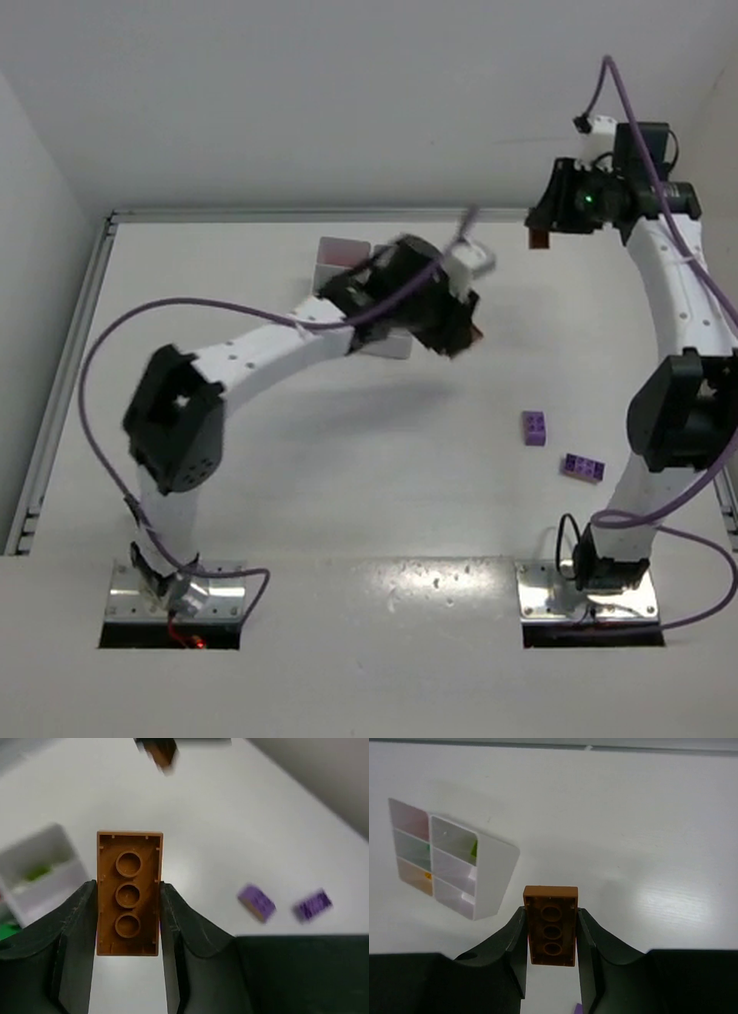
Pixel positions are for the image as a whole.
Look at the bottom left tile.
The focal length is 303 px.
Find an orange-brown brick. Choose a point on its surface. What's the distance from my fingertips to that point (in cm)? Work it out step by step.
Where the fingertips would meet: pixel (128, 888), depth ≈ 14.9 cm
Orange-brown brick: pixel (129, 893), depth ≈ 14.3 cm
Forward = object depth − fingertip depth = 14.3 − 14.9 = -0.6 cm
Right of the fingertips ≈ 0.1 cm
Down from the fingertips ≈ 0.2 cm
Distance = √(forward² + right² + down²) = √((-0.6)² + 0.1² + 0.2²) = 0.6 cm
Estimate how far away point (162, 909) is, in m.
0.121
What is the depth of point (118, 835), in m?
0.139
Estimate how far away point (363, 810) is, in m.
0.637
